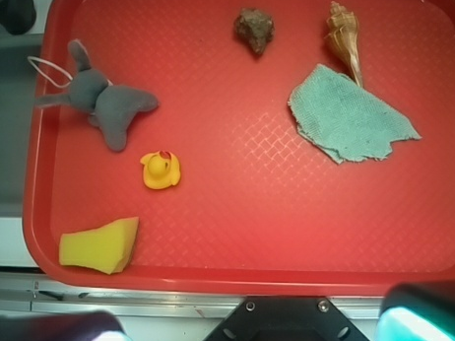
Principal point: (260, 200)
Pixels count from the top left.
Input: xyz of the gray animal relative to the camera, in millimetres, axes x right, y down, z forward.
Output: (-126, -78, 255)
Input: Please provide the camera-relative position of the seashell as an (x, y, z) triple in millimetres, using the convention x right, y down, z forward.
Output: (73, -139, 278)
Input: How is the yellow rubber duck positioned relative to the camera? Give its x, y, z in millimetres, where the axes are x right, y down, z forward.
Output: (-81, -25, 262)
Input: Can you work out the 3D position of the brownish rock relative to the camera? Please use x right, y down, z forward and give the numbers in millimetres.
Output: (-4, -144, 269)
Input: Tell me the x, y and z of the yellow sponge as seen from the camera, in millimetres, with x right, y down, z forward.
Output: (-126, 35, 250)
